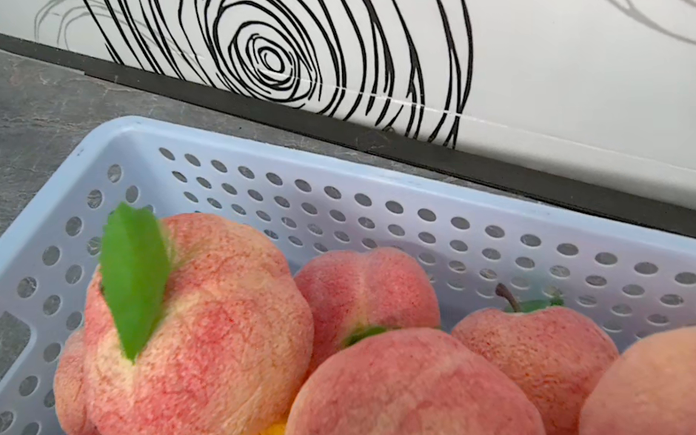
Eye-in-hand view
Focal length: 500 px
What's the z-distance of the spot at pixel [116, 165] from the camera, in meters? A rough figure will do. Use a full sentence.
In this image, the depth of the spot at pixel [116, 165] is roughly 0.25 m.
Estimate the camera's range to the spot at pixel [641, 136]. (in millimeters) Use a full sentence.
Along the camera's viewing axis, the spot at pixel [641, 136] is 278 mm out.
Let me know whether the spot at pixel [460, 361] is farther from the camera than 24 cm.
Nope.
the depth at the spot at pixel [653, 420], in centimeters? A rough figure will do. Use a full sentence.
The z-distance from the camera to the spot at pixel [653, 420] is 11 cm.
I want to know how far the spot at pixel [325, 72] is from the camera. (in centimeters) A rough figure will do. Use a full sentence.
The z-distance from the camera to the spot at pixel [325, 72] is 36 cm.
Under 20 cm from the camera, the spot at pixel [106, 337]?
Yep.
